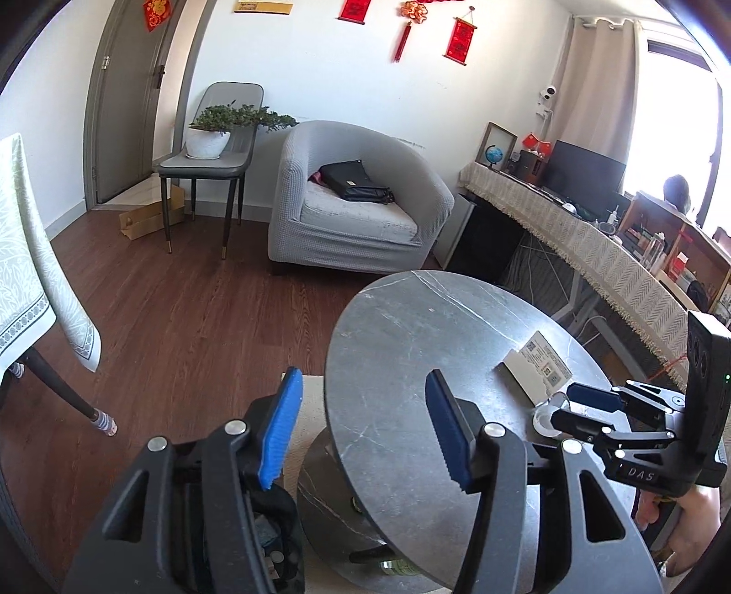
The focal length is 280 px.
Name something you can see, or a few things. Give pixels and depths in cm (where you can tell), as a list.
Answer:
- grey armchair (357, 205): 109.7 cm
- cloth-covered table (27, 273)
- plant (214, 136): 93.6 cm
- dark bin (273, 535): 42.6 cm
- round grey marble table (411, 338): 30.0 cm
- long desk (594, 246): 75.8 cm

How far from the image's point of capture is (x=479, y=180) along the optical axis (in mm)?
1450

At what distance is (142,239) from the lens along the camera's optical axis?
1.128 m

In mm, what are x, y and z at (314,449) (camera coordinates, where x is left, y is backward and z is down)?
(104, -531, 311)

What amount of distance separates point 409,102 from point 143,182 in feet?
7.253

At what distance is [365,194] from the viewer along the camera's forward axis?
45.77 inches

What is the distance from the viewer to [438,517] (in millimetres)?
150

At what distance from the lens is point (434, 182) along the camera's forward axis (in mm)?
1069

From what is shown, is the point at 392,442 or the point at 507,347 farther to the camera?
the point at 507,347

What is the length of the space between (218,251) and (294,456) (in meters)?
1.027

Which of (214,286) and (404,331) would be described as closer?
(404,331)

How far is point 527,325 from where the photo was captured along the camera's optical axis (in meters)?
0.405

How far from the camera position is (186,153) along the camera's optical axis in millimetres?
1014

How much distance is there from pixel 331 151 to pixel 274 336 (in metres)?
0.942

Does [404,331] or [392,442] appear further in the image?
[404,331]

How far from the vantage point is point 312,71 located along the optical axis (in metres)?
1.082

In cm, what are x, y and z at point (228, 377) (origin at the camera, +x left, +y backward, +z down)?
(39.9, -74.6, 22.1)

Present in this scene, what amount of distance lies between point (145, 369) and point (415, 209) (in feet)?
3.896
